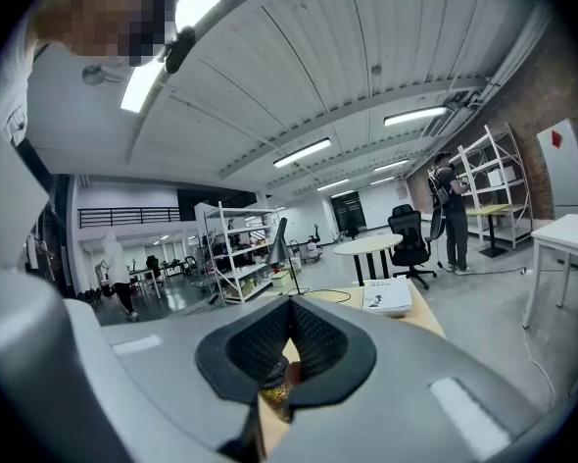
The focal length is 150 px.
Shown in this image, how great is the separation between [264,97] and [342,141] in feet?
6.827

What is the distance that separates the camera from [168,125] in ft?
4.365

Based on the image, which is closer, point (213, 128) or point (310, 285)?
point (213, 128)

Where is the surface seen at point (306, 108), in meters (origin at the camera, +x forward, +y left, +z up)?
(1.727, -0.237, 1.755)

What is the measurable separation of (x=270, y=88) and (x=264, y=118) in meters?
0.512

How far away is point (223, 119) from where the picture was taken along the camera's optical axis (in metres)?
1.600

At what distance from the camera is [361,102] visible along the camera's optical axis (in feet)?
5.288

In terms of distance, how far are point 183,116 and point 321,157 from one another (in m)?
3.083

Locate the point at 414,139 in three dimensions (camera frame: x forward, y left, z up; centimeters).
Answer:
(260.0, -312.0, 225.1)

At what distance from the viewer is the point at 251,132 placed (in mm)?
2005

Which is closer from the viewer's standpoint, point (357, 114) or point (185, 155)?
point (357, 114)

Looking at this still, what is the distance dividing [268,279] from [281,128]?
301.3cm

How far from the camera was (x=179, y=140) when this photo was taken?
1696 millimetres

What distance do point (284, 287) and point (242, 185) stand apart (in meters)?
2.729

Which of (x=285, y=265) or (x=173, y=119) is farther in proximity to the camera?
(x=285, y=265)

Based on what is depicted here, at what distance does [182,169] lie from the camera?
7.678 ft

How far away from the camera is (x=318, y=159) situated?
3551 millimetres

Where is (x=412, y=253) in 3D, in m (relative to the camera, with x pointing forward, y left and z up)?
(1.664, -1.693, -0.318)

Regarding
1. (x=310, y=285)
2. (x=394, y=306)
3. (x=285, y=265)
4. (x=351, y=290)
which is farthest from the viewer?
(x=285, y=265)

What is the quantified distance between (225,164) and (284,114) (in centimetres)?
162.6

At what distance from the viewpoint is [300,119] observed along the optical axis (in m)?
1.949

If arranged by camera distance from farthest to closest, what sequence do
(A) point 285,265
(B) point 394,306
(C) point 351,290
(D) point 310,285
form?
(A) point 285,265 → (D) point 310,285 → (C) point 351,290 → (B) point 394,306

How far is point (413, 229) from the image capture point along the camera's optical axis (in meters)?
1.730
